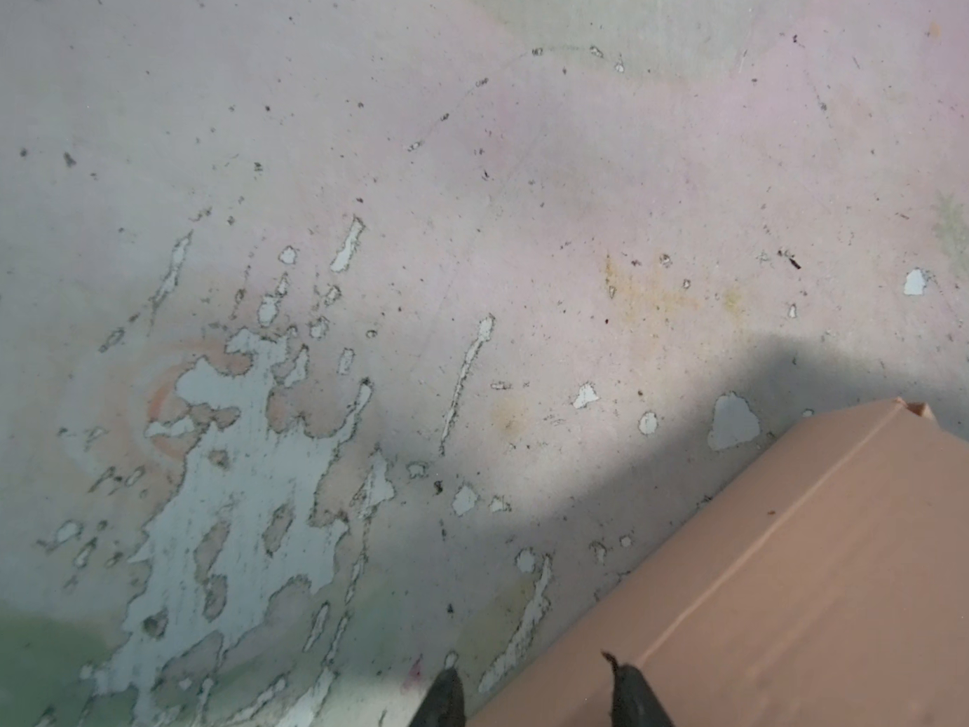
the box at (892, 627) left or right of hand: Right.
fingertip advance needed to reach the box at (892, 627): 15 millimetres.
